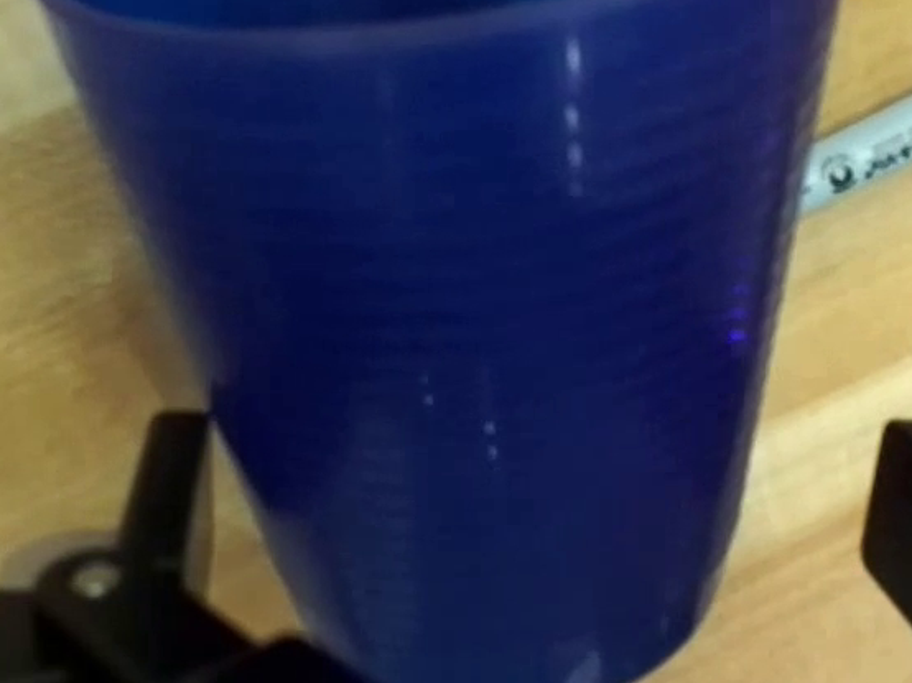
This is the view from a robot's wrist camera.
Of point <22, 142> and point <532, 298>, point <22, 142> is lower.
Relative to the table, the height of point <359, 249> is 7.6 cm.
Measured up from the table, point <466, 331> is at 7.7 cm.
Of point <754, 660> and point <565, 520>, point <754, 660> is lower.
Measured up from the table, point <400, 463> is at 7.0 cm.
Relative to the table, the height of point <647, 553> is 7.0 cm.
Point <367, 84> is 8.1 cm above the table.
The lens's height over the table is 17.2 cm.
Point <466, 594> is 6.8 cm above the table.
